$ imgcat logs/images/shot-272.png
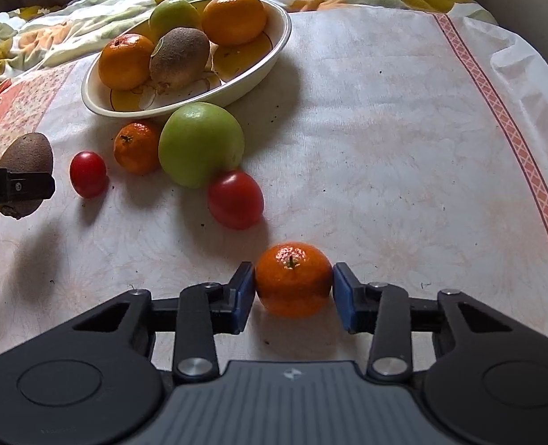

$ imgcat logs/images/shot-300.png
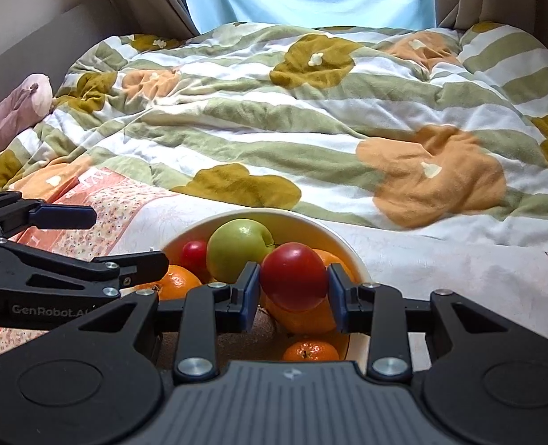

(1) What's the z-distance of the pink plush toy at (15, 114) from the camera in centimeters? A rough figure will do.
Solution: 87 cm
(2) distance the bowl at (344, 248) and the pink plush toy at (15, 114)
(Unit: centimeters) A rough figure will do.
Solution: 122 cm
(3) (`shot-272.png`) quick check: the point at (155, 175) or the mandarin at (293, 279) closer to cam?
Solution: the mandarin at (293, 279)
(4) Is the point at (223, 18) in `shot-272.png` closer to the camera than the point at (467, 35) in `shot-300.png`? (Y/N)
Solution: Y
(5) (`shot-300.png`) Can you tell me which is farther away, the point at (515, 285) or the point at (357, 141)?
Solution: the point at (357, 141)
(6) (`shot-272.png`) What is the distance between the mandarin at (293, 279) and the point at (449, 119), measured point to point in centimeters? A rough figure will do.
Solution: 18 cm
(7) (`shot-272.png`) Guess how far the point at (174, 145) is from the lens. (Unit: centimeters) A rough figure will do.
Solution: 18 cm
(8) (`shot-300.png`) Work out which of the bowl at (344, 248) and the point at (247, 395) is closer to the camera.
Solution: the point at (247, 395)
